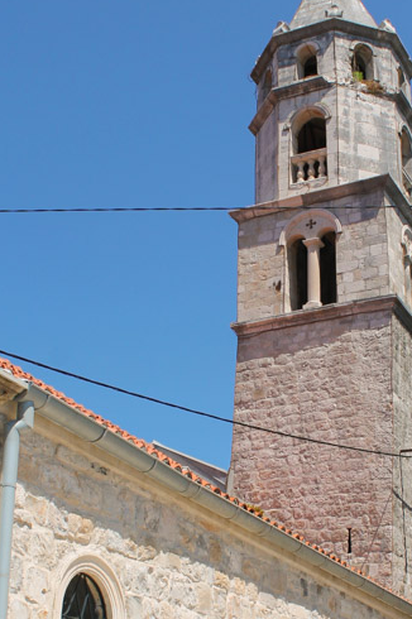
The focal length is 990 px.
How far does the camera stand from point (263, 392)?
19.1m

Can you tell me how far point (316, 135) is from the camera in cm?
2144

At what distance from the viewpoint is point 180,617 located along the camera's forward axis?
26.1ft

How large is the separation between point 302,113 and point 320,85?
674mm

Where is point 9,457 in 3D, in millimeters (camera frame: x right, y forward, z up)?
(-1250, 6298, -947)

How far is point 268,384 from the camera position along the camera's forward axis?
19.1 metres

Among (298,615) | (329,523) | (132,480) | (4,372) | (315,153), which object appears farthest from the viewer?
(315,153)

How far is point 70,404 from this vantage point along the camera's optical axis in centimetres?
690

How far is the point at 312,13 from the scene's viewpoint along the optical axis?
22.3m

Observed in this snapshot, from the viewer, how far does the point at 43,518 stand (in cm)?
664

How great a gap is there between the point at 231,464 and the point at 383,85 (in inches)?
343

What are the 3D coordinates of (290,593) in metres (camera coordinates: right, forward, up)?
(0.87, 10.05, -2.96)

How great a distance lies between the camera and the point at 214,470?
71.5ft

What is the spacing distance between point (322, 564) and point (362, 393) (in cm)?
764

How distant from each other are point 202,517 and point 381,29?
15785 mm

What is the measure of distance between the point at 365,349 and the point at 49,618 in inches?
491

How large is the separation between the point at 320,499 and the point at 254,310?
171 inches

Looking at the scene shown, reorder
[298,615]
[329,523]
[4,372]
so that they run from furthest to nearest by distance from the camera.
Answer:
[329,523] > [298,615] > [4,372]

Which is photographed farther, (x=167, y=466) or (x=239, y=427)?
(x=239, y=427)

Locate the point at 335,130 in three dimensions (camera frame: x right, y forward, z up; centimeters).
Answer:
(263, 2034, 358)

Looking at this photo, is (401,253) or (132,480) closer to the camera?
(132,480)

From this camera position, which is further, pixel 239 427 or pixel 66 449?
pixel 239 427

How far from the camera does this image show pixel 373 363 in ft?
59.1
